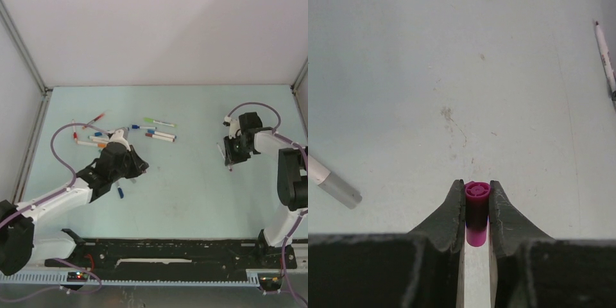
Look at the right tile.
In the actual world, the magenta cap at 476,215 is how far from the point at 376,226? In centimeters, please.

About 13.3 centimeters

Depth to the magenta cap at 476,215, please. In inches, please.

About 4.9 inches

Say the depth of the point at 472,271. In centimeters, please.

About 27.2 centimeters

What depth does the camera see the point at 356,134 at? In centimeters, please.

About 22.1 centimeters

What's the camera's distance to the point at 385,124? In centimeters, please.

About 23.1 centimeters

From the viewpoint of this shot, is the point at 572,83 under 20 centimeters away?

No

